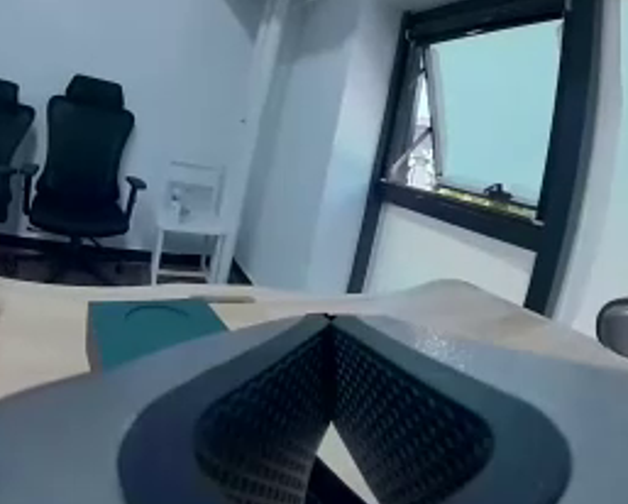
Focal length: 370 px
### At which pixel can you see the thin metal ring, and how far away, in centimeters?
There isn't a thin metal ring in this view.

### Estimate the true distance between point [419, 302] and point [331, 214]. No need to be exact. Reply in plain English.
From point [419, 302] to point [331, 214] it is 98 cm.

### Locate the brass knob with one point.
I don't see any brass knob in this image.

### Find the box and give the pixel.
[157, 331]

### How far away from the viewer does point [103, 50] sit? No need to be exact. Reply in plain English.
Judging by eye, point [103, 50] is 190 cm from the camera.

